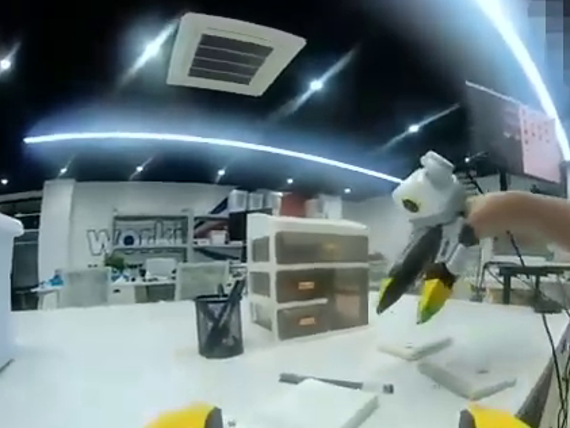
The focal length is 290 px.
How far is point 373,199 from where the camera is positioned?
19.916ft

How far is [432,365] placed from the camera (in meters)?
0.295

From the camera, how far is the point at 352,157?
477.1 cm

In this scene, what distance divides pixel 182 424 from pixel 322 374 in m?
0.302

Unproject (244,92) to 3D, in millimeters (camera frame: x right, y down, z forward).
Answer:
(-428, -1174, 2576)

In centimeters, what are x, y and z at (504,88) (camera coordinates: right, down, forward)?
(225.2, -157.7, 227.0)

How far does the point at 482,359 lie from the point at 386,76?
9.768ft

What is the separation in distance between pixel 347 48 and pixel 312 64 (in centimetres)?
39.9

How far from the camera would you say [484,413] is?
0.218ft

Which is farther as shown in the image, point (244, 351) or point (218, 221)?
point (218, 221)

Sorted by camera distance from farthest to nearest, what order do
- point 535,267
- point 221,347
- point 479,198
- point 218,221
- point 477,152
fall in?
point 218,221, point 477,152, point 535,267, point 221,347, point 479,198

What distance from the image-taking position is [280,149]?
14.393ft

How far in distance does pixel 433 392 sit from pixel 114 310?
3.362 ft

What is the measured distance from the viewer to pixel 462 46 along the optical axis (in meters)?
1.930

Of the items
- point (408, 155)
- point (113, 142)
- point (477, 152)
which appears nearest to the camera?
point (477, 152)

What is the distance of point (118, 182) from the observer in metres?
4.890

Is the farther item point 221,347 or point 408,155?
point 408,155

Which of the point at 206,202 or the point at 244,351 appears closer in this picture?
the point at 244,351

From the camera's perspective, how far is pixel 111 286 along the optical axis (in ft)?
7.673

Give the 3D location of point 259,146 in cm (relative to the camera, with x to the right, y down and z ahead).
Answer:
(-40.5, -100.6, 420.5)

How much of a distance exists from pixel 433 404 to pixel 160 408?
11.70 inches

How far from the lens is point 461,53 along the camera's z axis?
6.629 feet

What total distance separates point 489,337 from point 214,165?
17.028ft
